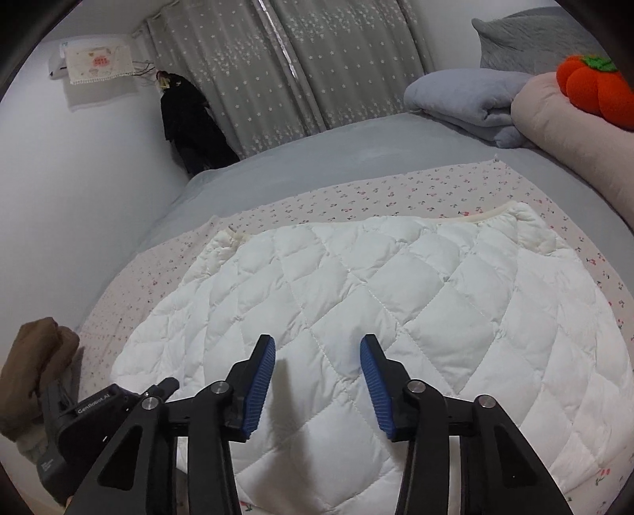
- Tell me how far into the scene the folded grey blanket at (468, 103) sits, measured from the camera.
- Estimated at 45.0 centimeters.
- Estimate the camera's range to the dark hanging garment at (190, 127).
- 155.6 centimeters from the camera.
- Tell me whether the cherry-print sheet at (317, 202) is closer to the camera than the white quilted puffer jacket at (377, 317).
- no
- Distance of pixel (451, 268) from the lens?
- Around 16.1 centimeters.
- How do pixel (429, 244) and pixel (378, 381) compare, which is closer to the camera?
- Pixel (378, 381) is closest.
